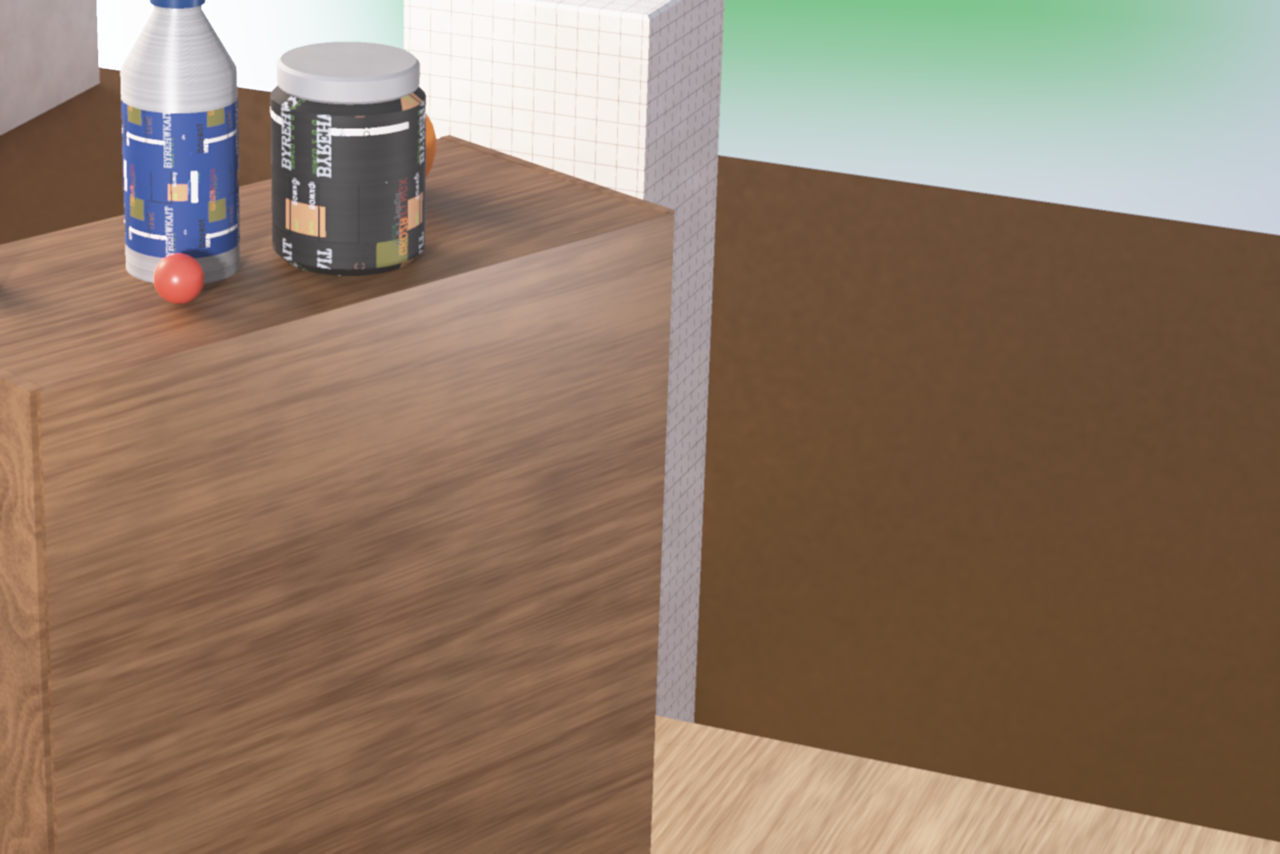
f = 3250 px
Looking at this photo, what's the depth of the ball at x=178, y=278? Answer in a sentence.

The photo places the ball at x=178, y=278 at a depth of 5.6 ft.

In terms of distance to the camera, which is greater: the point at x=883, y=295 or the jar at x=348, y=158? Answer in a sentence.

Of the point at x=883, y=295 and the jar at x=348, y=158, the more remote from the camera is the point at x=883, y=295.

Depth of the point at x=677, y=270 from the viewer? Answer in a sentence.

Looking through the camera, the point at x=677, y=270 is about 10.8 ft away.

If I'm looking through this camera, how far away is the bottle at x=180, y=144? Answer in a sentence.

As far as I can tell, the bottle at x=180, y=144 is 5.7 ft from the camera.

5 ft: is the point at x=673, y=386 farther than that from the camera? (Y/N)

Y

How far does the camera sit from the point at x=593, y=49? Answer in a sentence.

The z-distance from the camera to the point at x=593, y=49 is 10.2 ft.

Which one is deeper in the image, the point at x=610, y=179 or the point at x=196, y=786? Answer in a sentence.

Of the point at x=196, y=786 and the point at x=610, y=179, the more distant from the viewpoint is the point at x=610, y=179.

